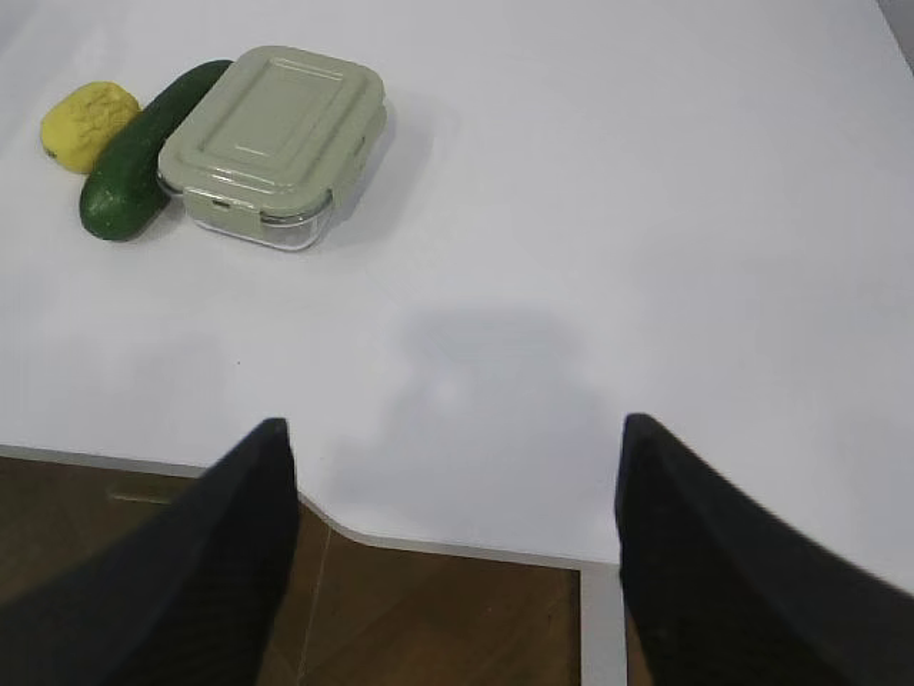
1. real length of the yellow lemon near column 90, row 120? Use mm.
approx. 62 millimetres
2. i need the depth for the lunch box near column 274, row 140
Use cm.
approx. 39.7 centimetres
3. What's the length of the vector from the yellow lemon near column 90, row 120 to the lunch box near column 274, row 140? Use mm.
approx. 128 millimetres
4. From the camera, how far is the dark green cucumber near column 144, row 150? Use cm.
approx. 41.5 centimetres
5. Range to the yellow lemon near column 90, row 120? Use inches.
approx. 17.0 inches
